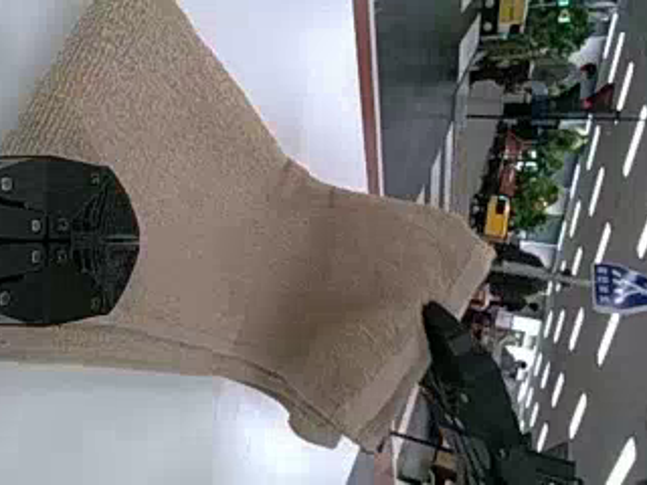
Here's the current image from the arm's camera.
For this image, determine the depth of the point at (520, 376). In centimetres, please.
1019.1 cm
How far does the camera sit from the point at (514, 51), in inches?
305.8 in
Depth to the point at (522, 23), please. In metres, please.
7.621 m
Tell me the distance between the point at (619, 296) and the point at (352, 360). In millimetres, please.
3338 mm
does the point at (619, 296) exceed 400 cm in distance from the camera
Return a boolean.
false
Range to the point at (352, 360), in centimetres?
26.0 cm
